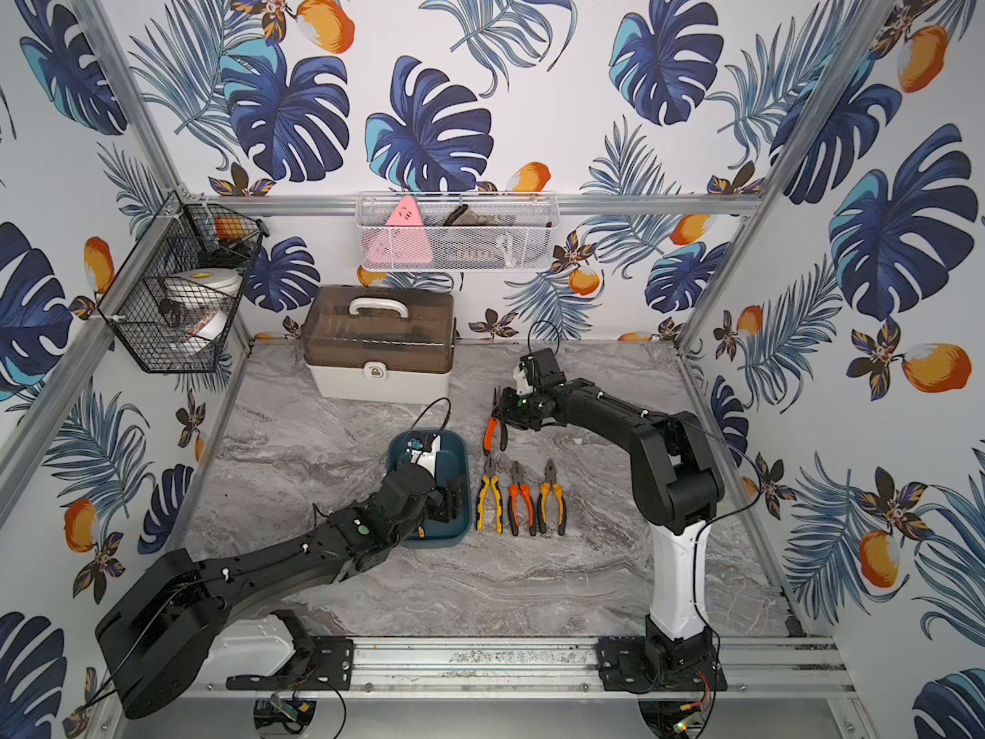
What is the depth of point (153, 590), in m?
0.44
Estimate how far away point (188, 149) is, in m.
0.88
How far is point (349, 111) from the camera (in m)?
0.83
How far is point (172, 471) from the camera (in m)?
0.96
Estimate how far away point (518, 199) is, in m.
0.94
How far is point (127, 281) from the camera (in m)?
0.77
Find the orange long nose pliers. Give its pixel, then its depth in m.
(514, 489), 0.957 m
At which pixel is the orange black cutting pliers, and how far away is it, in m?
(551, 483), 0.960 m
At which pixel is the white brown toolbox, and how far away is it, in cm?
(388, 344), 92.4 cm
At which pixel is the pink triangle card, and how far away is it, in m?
(402, 240), 0.885 m
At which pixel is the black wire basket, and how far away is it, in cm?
(176, 301), 82.6 cm
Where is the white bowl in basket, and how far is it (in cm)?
(192, 299), 81.9 cm
